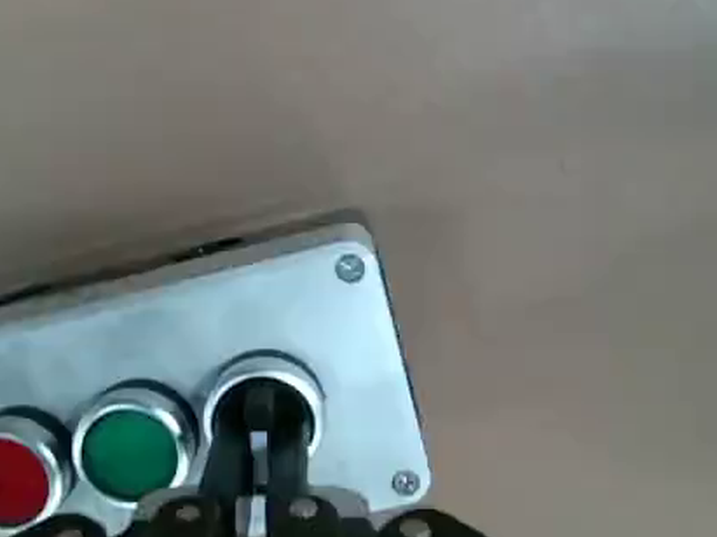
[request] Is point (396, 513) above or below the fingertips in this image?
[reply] Point (396, 513) appears below the fingertips in the image.
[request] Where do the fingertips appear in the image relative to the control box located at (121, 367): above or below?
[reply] The fingertips appear below the control box located at (121, 367) in the image.
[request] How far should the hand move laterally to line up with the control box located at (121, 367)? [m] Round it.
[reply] Looks like 0.04 metres to the left.
